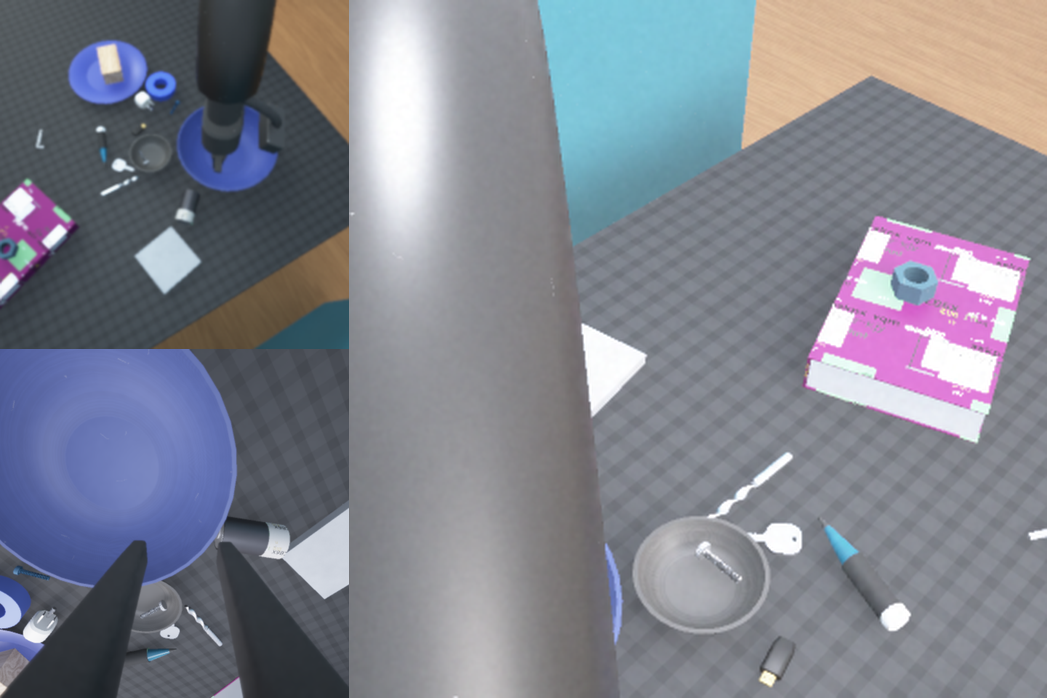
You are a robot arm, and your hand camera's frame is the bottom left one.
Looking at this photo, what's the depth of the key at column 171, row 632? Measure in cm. roughly 29.3 cm
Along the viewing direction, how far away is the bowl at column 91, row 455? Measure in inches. roughly 7.6 in
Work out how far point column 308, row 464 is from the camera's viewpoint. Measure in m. roughly 0.197 m
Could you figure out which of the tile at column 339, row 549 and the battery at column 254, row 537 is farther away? the tile
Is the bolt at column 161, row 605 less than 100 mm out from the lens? nope
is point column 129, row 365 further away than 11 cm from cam yep
